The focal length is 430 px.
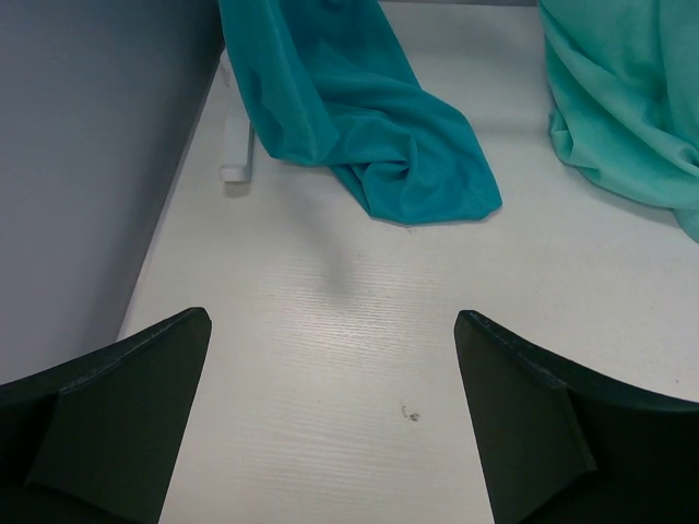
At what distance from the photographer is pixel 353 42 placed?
559 millimetres

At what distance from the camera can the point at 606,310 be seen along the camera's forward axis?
1.320ft

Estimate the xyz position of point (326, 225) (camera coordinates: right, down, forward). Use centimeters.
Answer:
(-2.1, -4.6, 45.9)

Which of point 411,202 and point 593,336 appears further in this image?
point 411,202

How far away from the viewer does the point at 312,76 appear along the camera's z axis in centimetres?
49.0

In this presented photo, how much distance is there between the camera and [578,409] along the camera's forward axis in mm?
70

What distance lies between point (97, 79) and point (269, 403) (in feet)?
1.12

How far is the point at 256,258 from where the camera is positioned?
44.8 cm

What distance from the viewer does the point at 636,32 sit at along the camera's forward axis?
1.369 ft

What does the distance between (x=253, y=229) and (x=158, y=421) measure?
0.36 metres

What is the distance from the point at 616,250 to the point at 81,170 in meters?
0.52

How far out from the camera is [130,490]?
0.10 m

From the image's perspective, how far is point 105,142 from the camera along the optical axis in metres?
0.41

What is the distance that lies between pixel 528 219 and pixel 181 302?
369 mm

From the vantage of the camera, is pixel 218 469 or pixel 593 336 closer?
pixel 218 469

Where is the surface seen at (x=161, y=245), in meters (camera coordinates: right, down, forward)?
(-0.200, -0.025, 0.462)

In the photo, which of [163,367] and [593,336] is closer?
[163,367]

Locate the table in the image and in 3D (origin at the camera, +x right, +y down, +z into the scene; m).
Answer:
(339, 257), at (-0.006, -0.012, 0.442)
